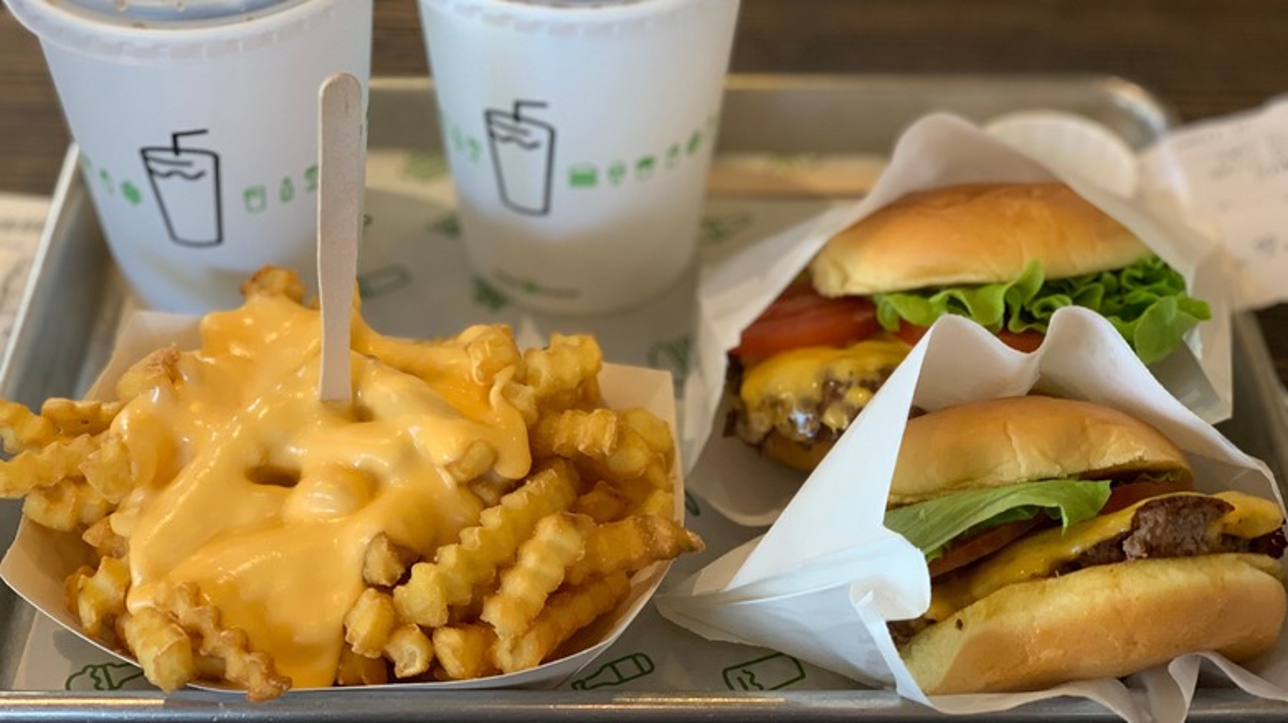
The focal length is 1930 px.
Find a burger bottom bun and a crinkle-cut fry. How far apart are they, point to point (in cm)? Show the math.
Burger bottom bun: at (1102, 623), depth ≈ 47.8 cm
Crinkle-cut fry: at (483, 547), depth ≈ 47.4 cm
Offset in the image plane ≈ 15.4 cm
Depth offset = 47.8 − 47.4 = 0.4 cm
Straight-line distance = √(offset in the image plane² + depth offset²) = √(15.4² + 0.4²) = 15.4 cm
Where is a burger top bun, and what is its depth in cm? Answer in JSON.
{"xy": [975, 240], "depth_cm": 56.4}
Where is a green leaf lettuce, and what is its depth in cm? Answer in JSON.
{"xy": [1039, 297], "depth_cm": 56.1}
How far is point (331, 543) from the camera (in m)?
0.476
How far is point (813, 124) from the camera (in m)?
0.725
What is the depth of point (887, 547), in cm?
47.1
